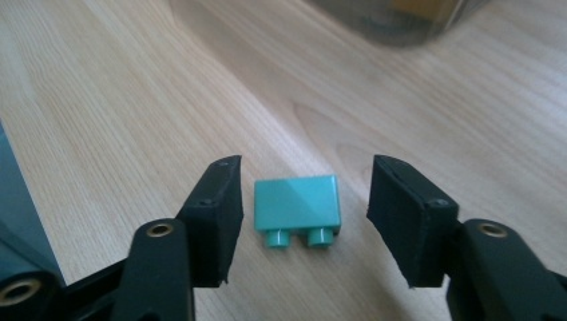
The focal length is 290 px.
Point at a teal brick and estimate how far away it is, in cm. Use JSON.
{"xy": [298, 203], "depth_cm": 10.8}
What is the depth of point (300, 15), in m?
0.17
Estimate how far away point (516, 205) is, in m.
0.11
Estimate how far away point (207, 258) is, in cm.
7.2
